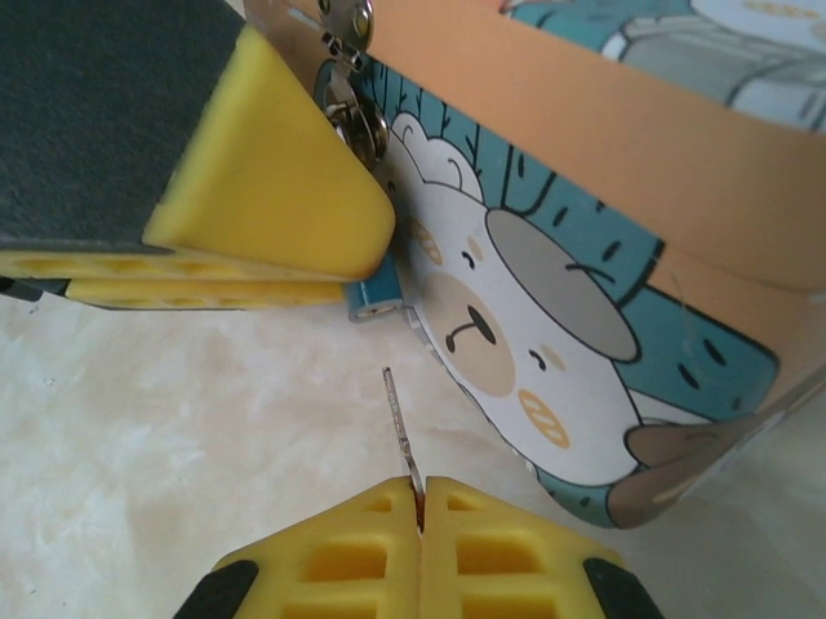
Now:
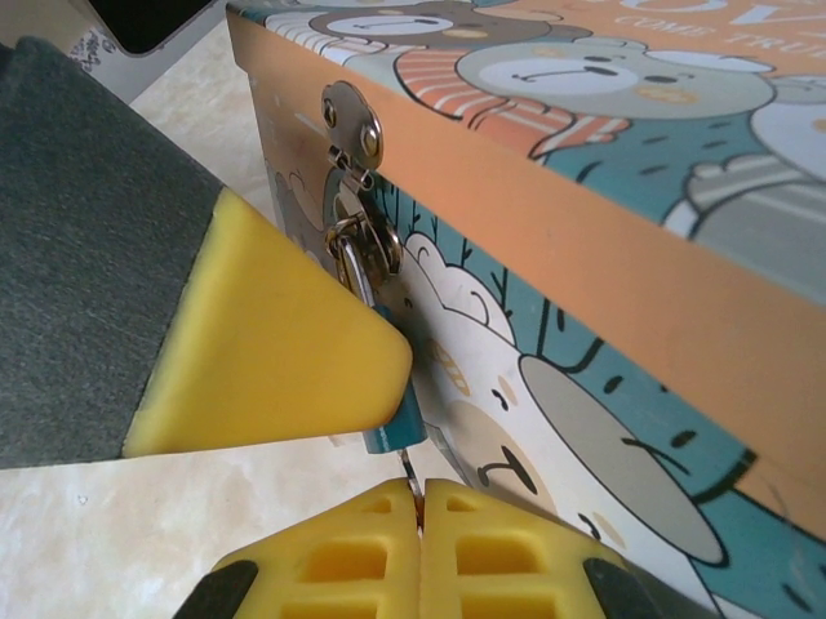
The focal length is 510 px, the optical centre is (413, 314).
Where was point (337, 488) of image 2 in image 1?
[315, 326]
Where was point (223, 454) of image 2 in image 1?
[198, 319]
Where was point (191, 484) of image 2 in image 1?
[167, 348]
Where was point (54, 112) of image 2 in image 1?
out of view
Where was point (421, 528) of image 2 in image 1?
on the gripper
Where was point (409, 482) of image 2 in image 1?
on the gripper
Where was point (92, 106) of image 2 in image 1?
moved
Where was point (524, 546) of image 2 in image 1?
on the gripper
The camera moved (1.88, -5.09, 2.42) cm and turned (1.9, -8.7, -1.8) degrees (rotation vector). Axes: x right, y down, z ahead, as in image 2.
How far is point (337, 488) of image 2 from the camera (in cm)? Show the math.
Match in image 1: (315, 326)
Lens distortion: small
Corrected for the turn = (315, 326) rotated by (-1.9, 8.7, 1.8) degrees = (393, 341)
Disparity in y = 341 - 488 = -147 px
Pixels from centre = 341 - 314 = 27 px
Depth = (focal length · move down - pixels from centre · move ahead) / disparity = (510 · (-5.09) - 27 · 2.42) / (-147) = (-2595.9 - 65.34) / (-147) = -2661.24 / (-147) = 18.1 cm
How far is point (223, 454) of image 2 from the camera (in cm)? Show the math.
Match in image 1: (198, 319)
Lens distortion: small
Corrected for the turn = (198, 319) rotated by (-1.9, 8.7, 1.8) degrees = (284, 330)
Disparity in y = 330 - 454 = -124 px
Pixels from centre = 330 - 314 = 16 px
Depth = (focal length · move down - pixels from centre · move ahead) / disparity = (510 · (-5.09) - 16 · 2.42) / (-124) = (-2595.9 - 38.72) / (-124) = -2634.62 / (-124) = 21.2 cm
